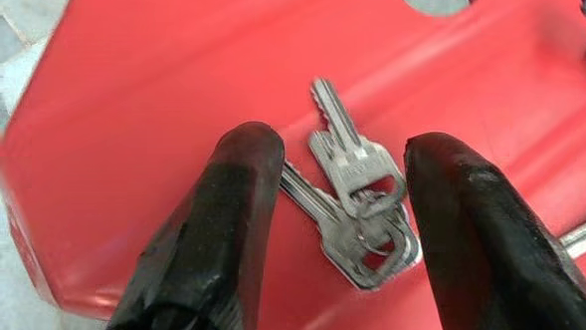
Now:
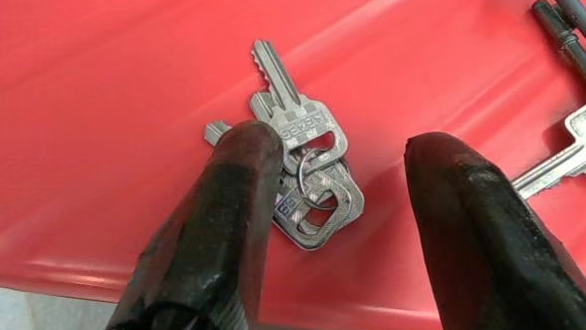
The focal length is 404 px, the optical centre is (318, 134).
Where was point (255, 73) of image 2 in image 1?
[314, 111]
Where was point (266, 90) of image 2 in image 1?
[325, 129]
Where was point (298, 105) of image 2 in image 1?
[359, 146]
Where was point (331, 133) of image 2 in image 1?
[391, 176]
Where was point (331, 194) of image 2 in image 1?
[389, 238]
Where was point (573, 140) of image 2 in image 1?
out of view
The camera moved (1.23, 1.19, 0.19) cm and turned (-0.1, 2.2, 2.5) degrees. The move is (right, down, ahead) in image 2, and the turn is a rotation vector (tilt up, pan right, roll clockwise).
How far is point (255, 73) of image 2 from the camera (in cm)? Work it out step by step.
Same point in image 1: (314, 111)
Lens distortion: small
Corrected for the turn = (314, 111) rotated by (0.1, -2.2, -2.5) degrees = (297, 111)
Disparity in x = 297 - 255 = 42 px
Pixels from centre = 297 - 318 = -21 px
Depth = (focal length * move right - pixels from centre * move ahead) / disparity = (404 * 1.23 - (-21) * 0.19) / 42 = (496.92 - (-3.99)) / 42 = 500.91 / 42 = 11.9 cm
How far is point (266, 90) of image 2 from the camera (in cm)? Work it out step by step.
Same point in image 1: (325, 129)
Lens distortion: small
Corrected for the turn = (325, 129) rotated by (0.1, -2.2, -2.5) degrees = (309, 128)
Disparity in x = 309 - 266 = 43 px
Pixels from centre = 309 - 318 = -9 px
Depth = (focal length * move right - pixels from centre * move ahead) / disparity = (404 * 1.23 - (-9) * 0.19) / 43 = (496.92 - (-1.71)) / 43 = 498.63 / 43 = 11.6 cm
